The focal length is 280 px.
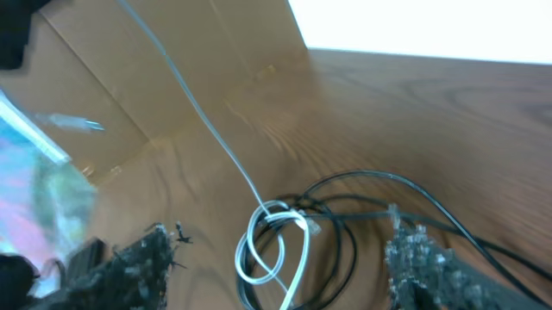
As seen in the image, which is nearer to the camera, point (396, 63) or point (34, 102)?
point (396, 63)

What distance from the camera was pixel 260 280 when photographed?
1.076 ft

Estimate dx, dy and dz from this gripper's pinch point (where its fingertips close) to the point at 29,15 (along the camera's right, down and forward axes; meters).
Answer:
(-0.123, -0.105, 0.046)

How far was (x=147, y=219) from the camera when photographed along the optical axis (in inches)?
21.48

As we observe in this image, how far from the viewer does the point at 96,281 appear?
0.213ft

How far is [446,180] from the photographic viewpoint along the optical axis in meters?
0.323

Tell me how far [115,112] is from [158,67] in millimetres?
179

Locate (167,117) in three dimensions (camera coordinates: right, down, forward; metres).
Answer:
(-0.327, -0.111, 0.865)

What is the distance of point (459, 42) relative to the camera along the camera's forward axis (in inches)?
19.31

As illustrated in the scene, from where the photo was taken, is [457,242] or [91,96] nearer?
[457,242]

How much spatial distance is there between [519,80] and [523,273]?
0.991 feet

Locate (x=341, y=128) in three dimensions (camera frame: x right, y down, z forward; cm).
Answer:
(12.0, -4.4, 49.7)

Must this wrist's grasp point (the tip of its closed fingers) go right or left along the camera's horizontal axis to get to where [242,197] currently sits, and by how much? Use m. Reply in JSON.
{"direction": "left", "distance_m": 0.051}

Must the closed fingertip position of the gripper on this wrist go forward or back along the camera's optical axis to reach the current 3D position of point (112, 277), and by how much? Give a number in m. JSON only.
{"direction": "back", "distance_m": 0.027}

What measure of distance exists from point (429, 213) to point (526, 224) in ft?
0.258

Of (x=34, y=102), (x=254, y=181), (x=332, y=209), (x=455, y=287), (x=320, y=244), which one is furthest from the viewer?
(x=34, y=102)

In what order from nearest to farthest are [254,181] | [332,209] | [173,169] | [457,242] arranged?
[457,242] < [332,209] < [254,181] < [173,169]

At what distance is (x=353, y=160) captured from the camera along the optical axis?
0.419m

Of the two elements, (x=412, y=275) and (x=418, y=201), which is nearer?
(x=412, y=275)

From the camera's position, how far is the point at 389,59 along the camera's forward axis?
0.622 m

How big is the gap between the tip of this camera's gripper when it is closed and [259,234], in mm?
302

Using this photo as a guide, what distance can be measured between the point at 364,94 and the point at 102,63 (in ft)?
2.238

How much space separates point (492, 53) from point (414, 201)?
0.323 metres

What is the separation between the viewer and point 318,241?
0.336 m

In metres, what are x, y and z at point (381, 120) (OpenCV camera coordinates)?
(0.180, -0.054, 0.463)

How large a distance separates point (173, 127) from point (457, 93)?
0.752 metres

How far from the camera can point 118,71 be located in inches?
30.30
